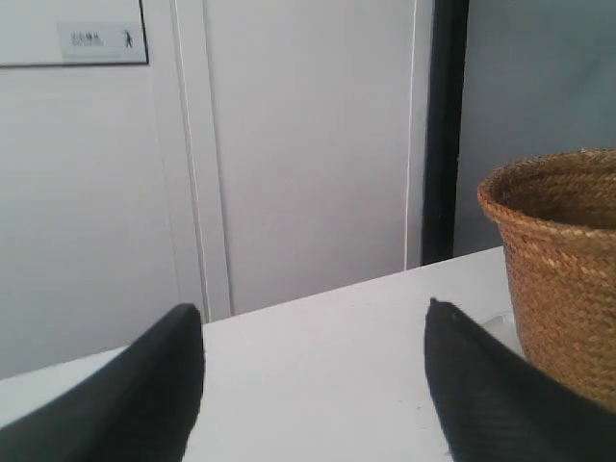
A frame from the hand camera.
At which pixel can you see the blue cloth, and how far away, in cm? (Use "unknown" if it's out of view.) unknown
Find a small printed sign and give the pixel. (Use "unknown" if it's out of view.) column 101, row 38
